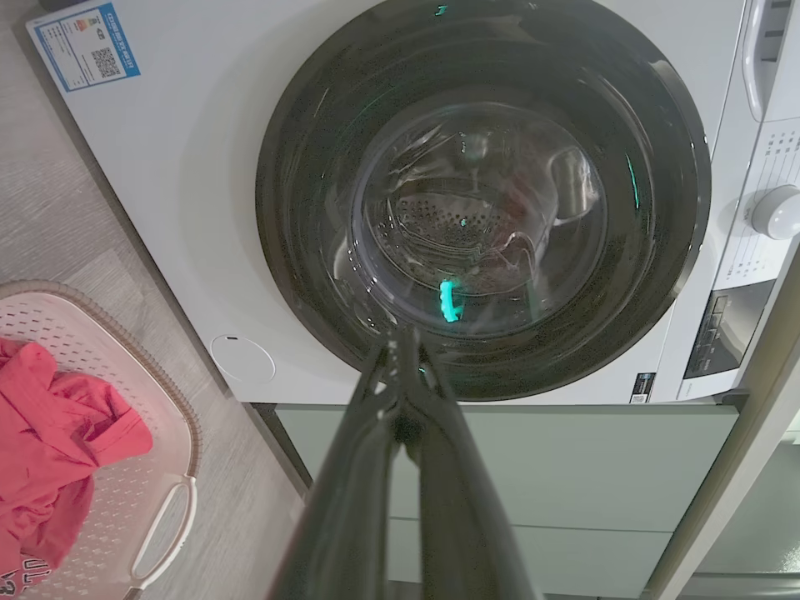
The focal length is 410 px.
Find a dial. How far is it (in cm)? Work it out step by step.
Position in the image: (783, 213)
Edge pixels: (771, 237), (796, 187)
Size in the image = √((796 − 771)² + (237 − 187)²) = 56 px
Actual size ≈ 5.3 cm
Distance = focal length × actual size ÷ size in the image = 410 × 5.3 ÷ 56 = 38.8 cm
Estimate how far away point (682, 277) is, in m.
0.428
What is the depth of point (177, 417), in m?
0.453
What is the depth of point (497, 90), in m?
0.376
